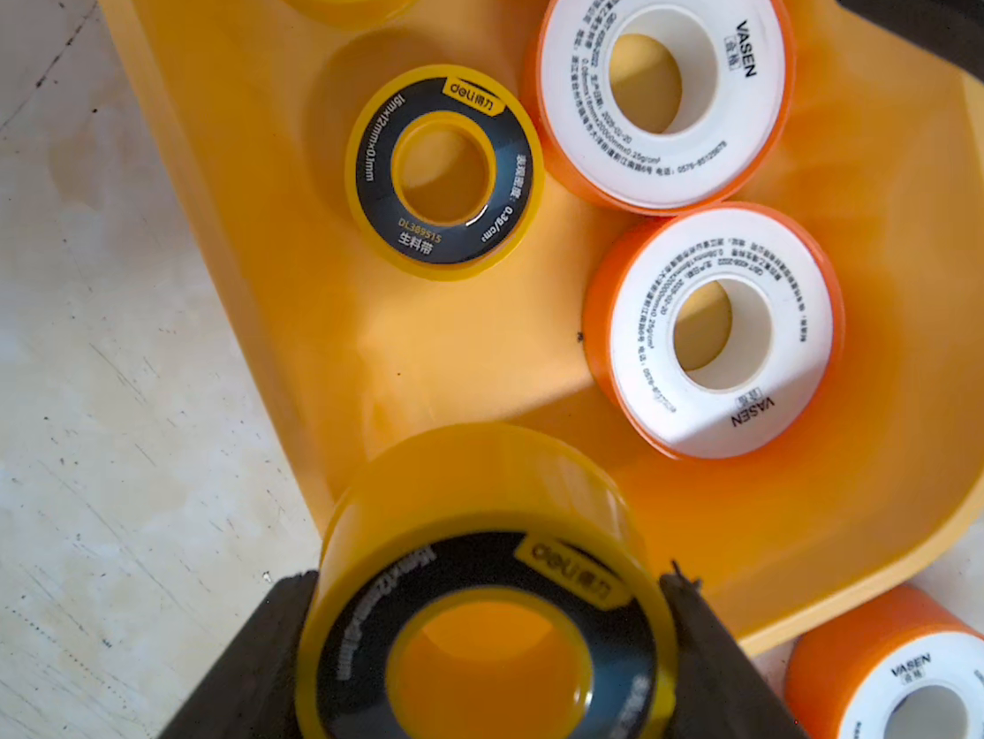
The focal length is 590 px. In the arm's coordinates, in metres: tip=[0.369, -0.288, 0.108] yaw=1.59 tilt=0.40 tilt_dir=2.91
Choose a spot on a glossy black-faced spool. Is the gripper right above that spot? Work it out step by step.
Glossy black-faced spool: at (473, 495)
Where the gripper would land: (473, 619)
Offset right in the image: about -0.001 m
Offset up in the image: about 0.028 m
Image right, in the arm's axes = (cos(yaw), sin(yaw)) = (cos(1.59), sin(1.59)) = (-0.019, 1.000)
Image up, in the arm's axes = (-sin(yaw), cos(yaw)) = (-1.000, -0.019)
Move = offset right * image right + offset up * image up = -0.001 * (-0.019, 1.000) + 0.028 * (-1.000, -0.019) = (-0.028, -0.002) m
New position = tip + move = (0.369, -0.288) + (-0.028, -0.002) = (0.341, -0.290) m
Length of the move = sqrt((-0.028)^2 + (-0.002)^2) = 0.028 m
Lined up (within 0.02 m)? 0.028 >= 0.02, so no
